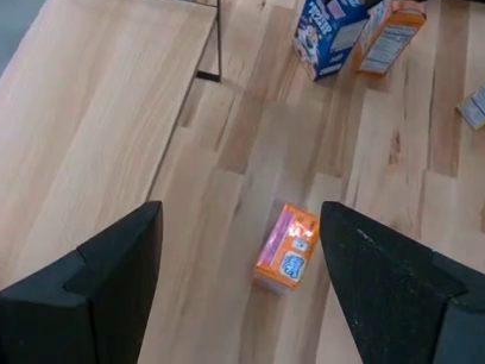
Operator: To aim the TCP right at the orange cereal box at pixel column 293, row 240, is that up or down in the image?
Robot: down
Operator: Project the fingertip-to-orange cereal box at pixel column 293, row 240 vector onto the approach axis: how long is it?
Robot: 208 mm
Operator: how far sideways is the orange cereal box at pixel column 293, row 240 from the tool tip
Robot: 64 mm right
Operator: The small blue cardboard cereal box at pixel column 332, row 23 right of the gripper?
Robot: yes
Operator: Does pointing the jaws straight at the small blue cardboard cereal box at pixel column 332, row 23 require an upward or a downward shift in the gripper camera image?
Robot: up
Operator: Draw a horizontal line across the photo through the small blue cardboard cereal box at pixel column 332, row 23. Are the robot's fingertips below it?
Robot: yes
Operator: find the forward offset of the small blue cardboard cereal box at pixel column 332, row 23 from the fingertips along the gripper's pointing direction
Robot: 383 mm
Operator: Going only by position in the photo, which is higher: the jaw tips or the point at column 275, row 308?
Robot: the jaw tips
